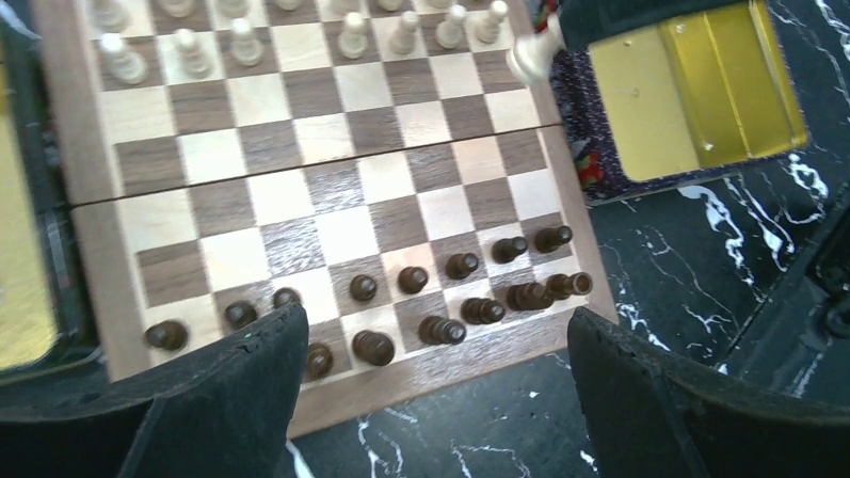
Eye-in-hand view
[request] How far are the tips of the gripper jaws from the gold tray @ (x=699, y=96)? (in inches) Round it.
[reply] About 14in
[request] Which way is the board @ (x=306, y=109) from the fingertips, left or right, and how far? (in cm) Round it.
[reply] Left: 8cm
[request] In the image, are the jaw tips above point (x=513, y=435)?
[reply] Yes
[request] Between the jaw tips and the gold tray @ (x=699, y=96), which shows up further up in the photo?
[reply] The gold tray @ (x=699, y=96)
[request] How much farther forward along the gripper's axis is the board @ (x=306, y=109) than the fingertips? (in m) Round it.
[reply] About 0.16m
